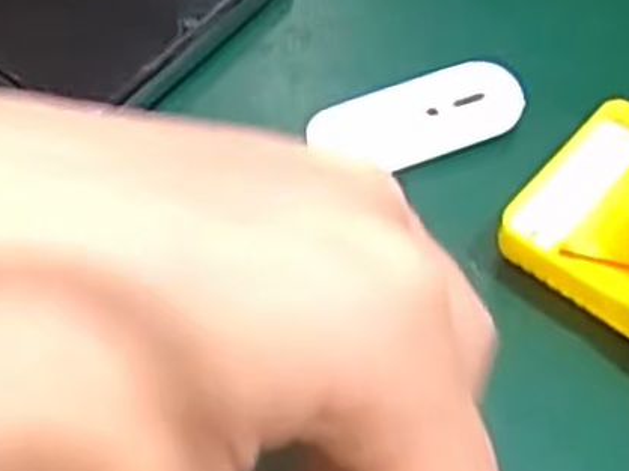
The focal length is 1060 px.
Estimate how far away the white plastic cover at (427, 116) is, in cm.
23.2
